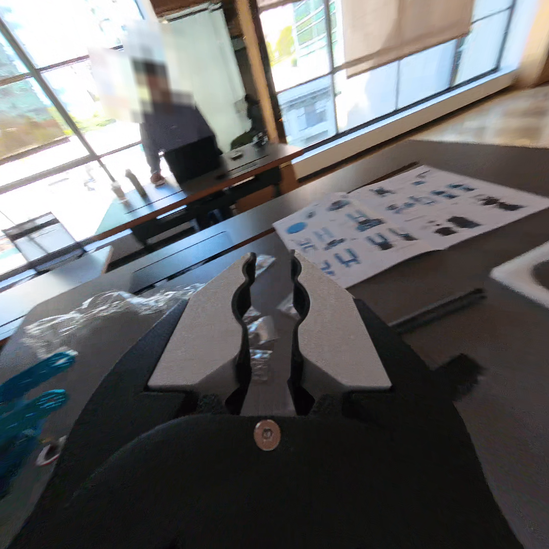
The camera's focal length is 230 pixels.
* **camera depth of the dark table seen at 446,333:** 0.9 ft
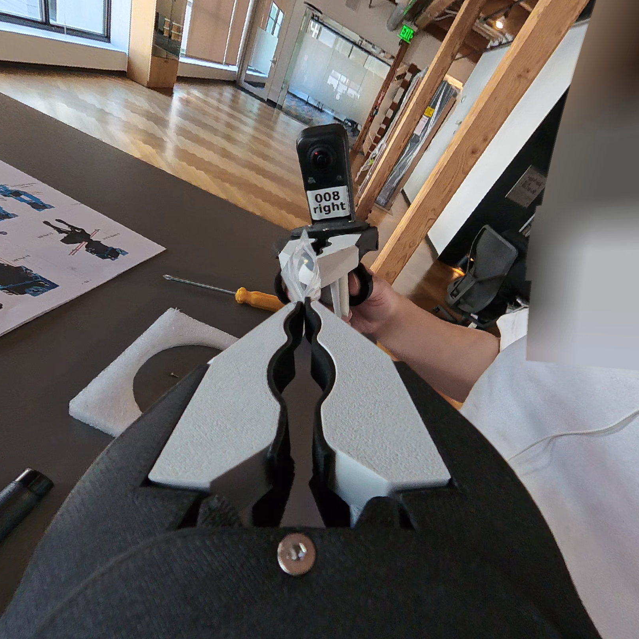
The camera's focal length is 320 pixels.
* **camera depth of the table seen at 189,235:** 1.3 ft
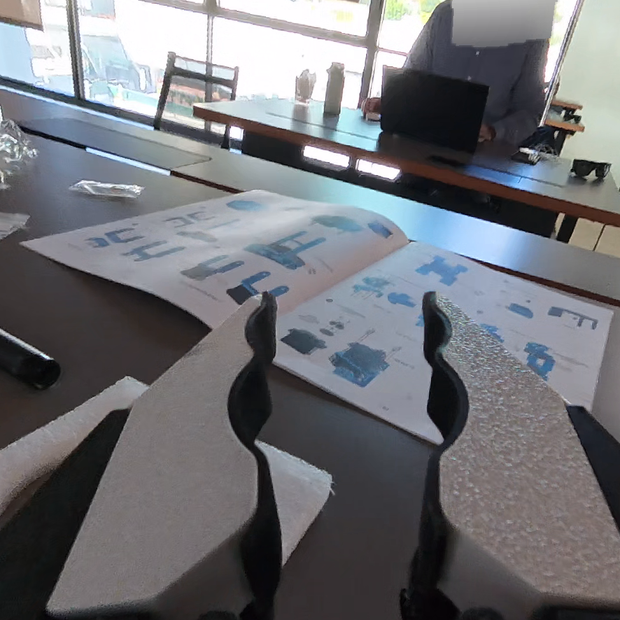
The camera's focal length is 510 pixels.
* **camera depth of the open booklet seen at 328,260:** 1.4 ft
